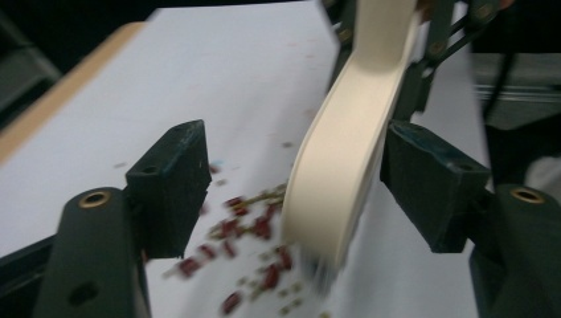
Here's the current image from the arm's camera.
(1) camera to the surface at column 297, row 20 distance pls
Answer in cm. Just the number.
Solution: 42.9
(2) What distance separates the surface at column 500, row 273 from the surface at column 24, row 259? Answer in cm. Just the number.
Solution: 10.4
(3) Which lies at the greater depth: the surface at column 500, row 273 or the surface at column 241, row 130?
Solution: surface at column 241, row 130
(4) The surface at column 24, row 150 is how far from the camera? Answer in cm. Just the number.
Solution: 34.7
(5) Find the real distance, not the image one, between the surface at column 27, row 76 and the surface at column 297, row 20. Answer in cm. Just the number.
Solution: 164.8
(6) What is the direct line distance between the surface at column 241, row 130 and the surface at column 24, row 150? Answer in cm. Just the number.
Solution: 27.7
